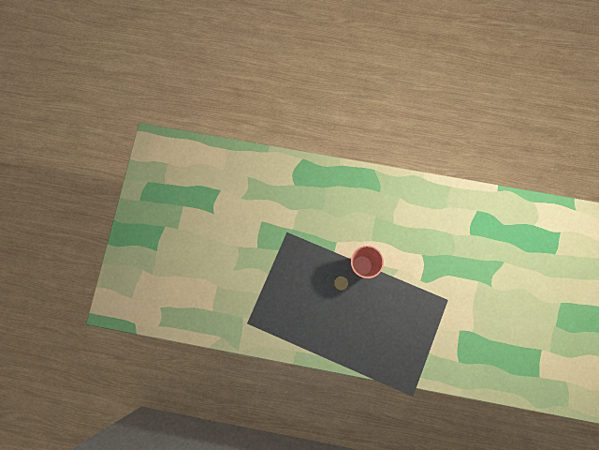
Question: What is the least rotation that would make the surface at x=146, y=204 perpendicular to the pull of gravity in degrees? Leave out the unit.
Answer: 0

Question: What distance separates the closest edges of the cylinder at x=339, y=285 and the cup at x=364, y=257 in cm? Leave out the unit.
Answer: 2.3

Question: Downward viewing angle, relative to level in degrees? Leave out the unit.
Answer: 80

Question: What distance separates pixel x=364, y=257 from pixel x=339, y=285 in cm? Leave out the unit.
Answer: 9.7

